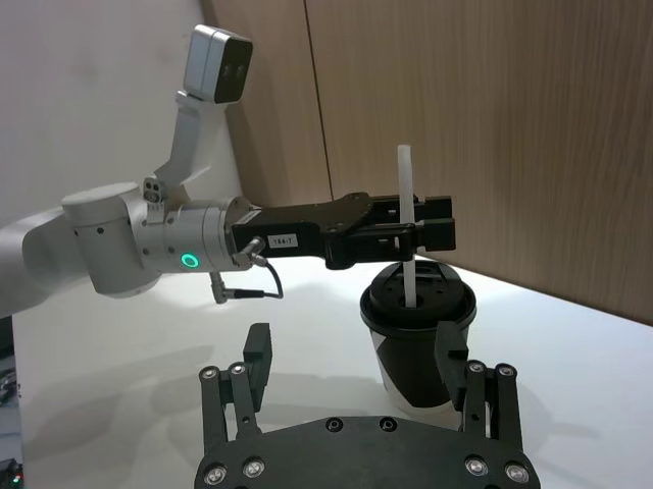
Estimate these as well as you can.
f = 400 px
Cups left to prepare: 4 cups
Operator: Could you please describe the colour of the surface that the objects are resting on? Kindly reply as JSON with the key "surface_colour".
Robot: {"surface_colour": "white"}
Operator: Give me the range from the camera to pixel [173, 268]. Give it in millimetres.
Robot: 307 mm
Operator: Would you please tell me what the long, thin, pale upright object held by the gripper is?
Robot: A drinking straw
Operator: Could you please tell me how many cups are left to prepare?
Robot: There are 4 cups left to prepare.
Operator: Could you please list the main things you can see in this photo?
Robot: Robot arm, grippers, cup, lid, straw, table, wood-look panels
